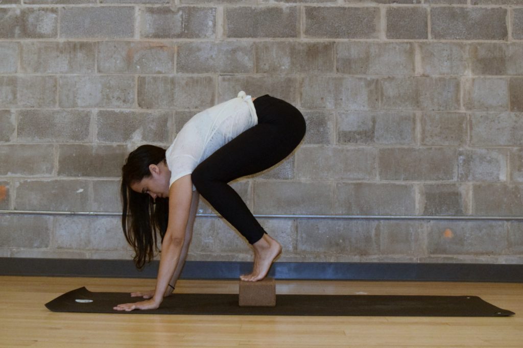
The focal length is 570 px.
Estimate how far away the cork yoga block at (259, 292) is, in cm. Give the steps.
Edges: (238, 292), (276, 292)
Real size: about 18.0 cm
Size in pixels = 276 - 238 = 38 px
Distance = focal length * real size / size in pixels = 570 * 18.0 / 38 = 270.0 cm
